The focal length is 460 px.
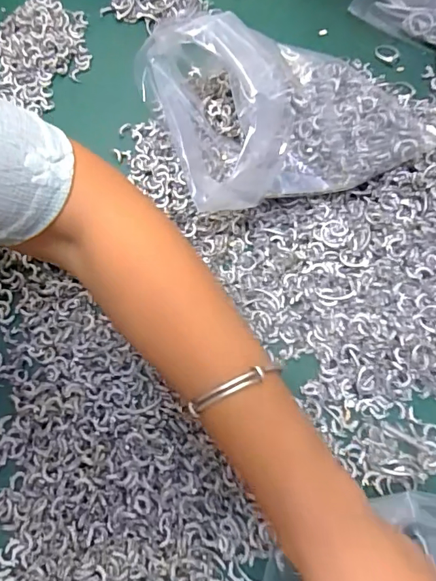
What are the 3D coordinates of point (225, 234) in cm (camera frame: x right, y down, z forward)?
(0.2, -5.1, 39.4)

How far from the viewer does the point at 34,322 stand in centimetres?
35.2

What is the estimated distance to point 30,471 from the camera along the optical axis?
32.6 cm

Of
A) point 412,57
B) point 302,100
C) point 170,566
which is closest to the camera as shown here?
point 170,566

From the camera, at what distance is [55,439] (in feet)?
1.087

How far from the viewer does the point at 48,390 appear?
340 millimetres

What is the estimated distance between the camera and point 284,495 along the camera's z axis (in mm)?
254

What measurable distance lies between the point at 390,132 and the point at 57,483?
365 millimetres

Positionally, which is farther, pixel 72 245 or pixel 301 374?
pixel 301 374

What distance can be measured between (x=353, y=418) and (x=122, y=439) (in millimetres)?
172

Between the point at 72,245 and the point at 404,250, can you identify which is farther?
the point at 404,250

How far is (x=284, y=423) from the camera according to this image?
26.0 cm

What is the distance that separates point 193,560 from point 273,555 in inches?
2.12

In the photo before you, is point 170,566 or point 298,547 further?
point 170,566

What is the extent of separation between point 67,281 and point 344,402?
23.3 centimetres

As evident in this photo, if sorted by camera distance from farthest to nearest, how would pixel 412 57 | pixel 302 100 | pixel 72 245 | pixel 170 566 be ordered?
pixel 412 57 > pixel 302 100 > pixel 170 566 > pixel 72 245

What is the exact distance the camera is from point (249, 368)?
258 millimetres

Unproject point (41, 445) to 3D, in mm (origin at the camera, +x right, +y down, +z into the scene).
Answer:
(-129, 108, 330)

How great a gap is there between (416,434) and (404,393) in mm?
28

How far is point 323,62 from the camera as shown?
39.5 centimetres

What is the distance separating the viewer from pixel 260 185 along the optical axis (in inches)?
13.29

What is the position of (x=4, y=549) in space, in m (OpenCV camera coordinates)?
(-0.146, 0.171, 0.314)

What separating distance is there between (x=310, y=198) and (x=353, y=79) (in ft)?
0.346
